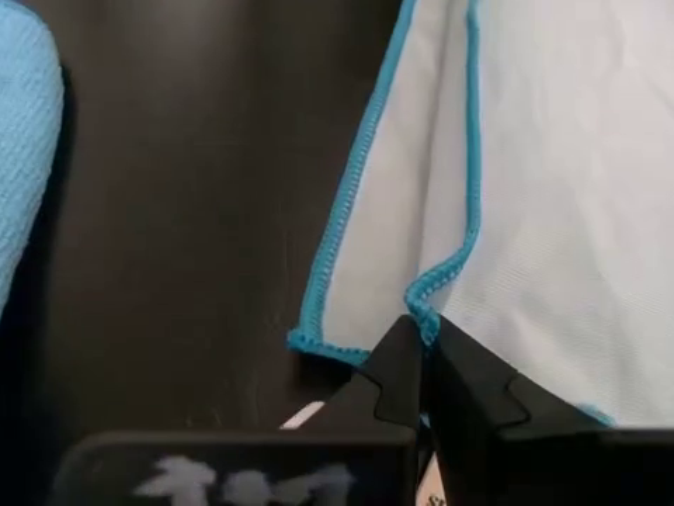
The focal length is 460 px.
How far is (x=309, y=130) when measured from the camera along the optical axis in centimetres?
18.0

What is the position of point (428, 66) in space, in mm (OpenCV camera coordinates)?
(41, -82, 198)

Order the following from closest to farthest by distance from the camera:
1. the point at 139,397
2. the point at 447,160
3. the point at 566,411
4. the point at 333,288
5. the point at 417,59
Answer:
the point at 566,411
the point at 139,397
the point at 333,288
the point at 447,160
the point at 417,59

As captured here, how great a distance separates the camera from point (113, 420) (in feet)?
0.40

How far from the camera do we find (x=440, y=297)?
0.474 ft

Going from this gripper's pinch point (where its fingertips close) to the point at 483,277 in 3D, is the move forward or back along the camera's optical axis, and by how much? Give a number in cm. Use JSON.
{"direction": "forward", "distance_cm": 4.0}

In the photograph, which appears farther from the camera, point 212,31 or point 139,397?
point 212,31

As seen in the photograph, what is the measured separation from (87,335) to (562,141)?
179mm

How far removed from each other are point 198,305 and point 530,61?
171 millimetres

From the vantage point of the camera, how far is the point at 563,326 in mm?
142

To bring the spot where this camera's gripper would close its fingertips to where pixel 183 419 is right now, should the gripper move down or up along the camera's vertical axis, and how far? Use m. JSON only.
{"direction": "down", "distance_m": 0.024}

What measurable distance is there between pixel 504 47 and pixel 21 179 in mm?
191

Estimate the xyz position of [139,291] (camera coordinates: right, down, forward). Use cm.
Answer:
(-5.8, 1.1, 14.0)

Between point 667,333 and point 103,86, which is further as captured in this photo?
point 103,86

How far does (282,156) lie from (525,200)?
3.60 inches

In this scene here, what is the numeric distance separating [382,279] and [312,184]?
4.4 centimetres

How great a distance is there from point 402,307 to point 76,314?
95mm

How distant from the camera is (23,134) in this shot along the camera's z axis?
14.6cm

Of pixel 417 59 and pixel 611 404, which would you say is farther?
pixel 417 59

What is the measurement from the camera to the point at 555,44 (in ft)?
0.66

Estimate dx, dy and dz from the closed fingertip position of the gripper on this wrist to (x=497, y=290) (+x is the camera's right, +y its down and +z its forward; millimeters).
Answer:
(33, -7, 38)

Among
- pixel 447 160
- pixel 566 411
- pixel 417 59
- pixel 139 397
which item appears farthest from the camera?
pixel 417 59

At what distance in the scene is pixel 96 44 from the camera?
196 mm

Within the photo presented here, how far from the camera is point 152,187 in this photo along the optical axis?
160 mm

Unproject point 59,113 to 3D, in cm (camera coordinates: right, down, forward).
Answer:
(-9.2, -4.6, 15.9)

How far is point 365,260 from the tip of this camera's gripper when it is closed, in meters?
0.05

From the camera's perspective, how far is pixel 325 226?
15.7cm
